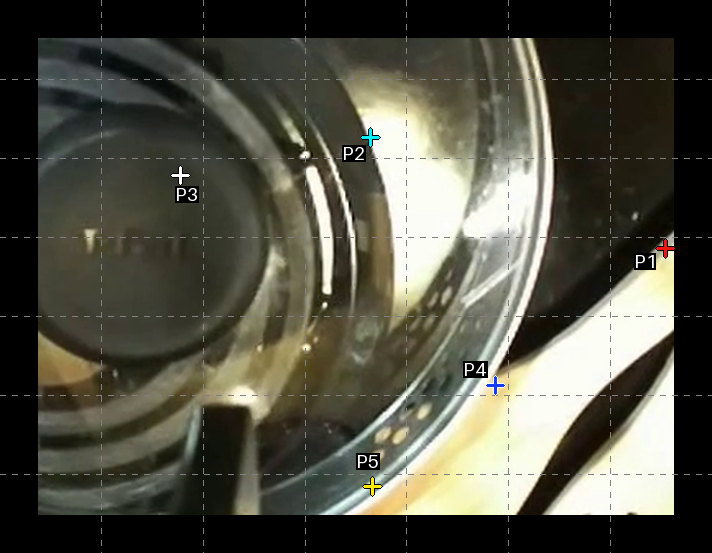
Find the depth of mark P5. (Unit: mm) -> 320 mm.
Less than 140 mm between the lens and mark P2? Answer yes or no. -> No.
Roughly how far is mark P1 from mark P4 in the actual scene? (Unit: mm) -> 63 mm.
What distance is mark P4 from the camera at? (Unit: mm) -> 355 mm.
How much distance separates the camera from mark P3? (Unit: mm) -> 243 mm.
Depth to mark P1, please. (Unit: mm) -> 343 mm.
